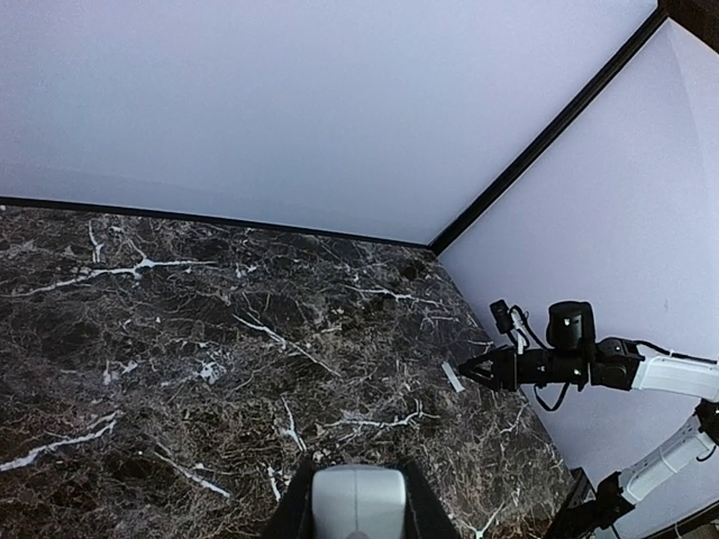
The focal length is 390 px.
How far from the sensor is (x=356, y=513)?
6.7 centimetres

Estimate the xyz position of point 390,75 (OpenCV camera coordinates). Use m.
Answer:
(0.062, -0.298, 0.536)

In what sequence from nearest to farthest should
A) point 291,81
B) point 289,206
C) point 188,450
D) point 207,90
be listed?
point 188,450, point 207,90, point 291,81, point 289,206

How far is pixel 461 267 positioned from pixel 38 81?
1.02m

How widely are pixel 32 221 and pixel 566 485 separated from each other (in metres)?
1.07

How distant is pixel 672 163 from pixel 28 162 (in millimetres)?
1181

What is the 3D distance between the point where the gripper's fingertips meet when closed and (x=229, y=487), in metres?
0.31

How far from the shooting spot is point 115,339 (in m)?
0.35

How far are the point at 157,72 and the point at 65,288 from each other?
0.27 meters

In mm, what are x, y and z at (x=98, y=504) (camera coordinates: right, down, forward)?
(-216, 201, 239)

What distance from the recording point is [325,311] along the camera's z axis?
59.7 centimetres

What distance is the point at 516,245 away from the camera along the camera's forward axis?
93.1cm

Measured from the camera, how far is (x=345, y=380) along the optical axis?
1.725 ft

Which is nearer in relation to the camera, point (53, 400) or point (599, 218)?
point (53, 400)

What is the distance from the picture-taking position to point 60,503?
21.7cm

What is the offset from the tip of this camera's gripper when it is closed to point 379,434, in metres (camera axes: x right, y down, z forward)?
(0.037, 0.168, 0.401)

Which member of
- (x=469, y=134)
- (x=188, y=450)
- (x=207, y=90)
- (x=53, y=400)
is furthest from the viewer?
(x=469, y=134)

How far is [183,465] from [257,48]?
47.1 centimetres

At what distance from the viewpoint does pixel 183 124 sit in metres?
0.44

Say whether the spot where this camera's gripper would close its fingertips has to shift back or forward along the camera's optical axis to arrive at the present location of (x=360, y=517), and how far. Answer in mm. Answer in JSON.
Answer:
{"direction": "back", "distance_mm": 25}

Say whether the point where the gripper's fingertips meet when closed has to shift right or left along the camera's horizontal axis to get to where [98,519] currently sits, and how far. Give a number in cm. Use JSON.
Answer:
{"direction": "left", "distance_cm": 21.6}

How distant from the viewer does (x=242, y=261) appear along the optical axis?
557 millimetres

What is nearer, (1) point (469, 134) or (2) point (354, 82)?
(2) point (354, 82)

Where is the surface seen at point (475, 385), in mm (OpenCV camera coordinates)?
(249, 228, 715)

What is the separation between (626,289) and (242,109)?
859mm

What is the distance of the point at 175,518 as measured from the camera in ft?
0.90

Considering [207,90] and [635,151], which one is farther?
[635,151]
